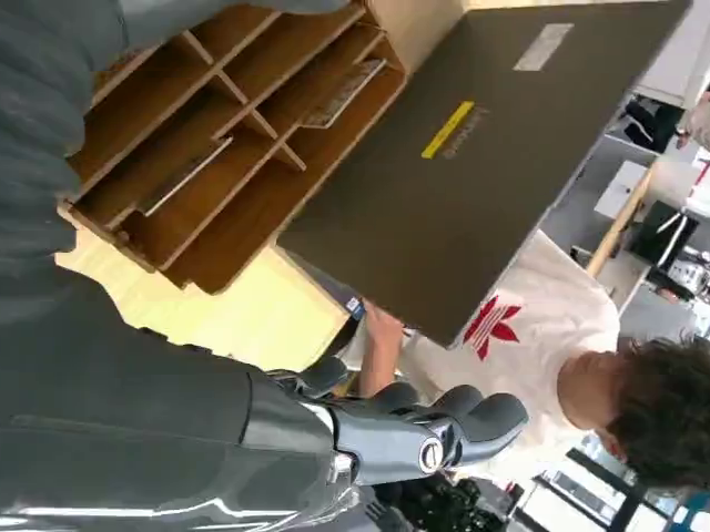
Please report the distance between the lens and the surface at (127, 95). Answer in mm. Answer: About 264mm.
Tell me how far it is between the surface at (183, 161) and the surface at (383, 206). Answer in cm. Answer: About 20.9cm.
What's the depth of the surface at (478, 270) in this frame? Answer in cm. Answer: About 34.1cm.
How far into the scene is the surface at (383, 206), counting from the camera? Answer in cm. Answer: About 43.8cm.
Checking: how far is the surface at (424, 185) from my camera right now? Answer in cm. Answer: About 42.4cm.
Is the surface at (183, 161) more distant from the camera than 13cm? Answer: Yes.
